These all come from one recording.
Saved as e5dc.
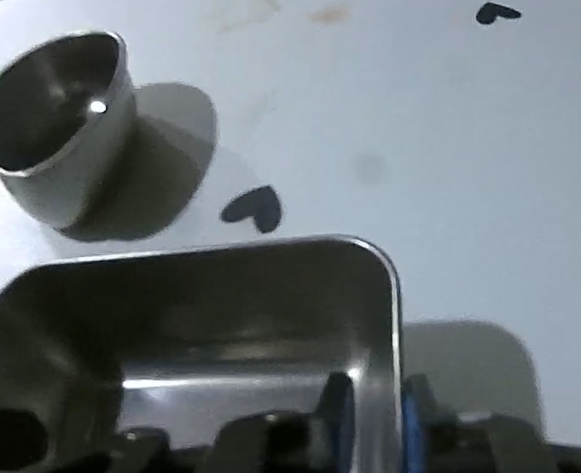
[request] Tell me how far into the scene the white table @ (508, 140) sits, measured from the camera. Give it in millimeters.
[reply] 277 mm
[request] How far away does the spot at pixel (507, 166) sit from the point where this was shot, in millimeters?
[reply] 266 mm
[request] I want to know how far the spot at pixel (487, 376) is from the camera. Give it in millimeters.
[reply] 203 mm
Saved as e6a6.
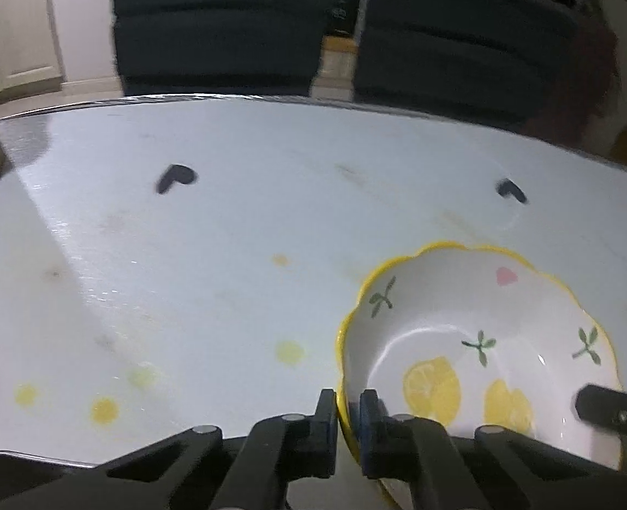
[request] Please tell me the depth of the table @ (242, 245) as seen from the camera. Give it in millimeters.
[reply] 246 mm
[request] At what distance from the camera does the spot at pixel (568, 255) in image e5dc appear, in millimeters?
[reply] 229 mm
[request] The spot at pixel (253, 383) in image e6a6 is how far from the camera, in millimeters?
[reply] 192 mm
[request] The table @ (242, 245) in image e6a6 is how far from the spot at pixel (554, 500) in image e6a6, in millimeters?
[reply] 217 mm
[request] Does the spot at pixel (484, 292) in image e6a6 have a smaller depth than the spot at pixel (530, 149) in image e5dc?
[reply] Yes
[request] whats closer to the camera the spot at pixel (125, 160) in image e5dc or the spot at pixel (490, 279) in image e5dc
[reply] The spot at pixel (490, 279) in image e5dc
